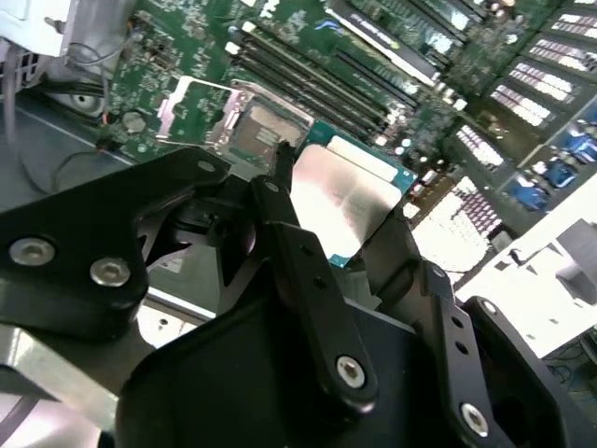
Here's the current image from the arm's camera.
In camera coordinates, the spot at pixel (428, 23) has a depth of 0.291 metres.
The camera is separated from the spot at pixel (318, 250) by 0.095 metres.
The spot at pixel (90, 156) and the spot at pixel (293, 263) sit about 0.317 metres from each other.
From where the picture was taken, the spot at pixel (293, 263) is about 0.085 metres away.
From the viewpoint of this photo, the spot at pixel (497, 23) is 0.291 metres away.
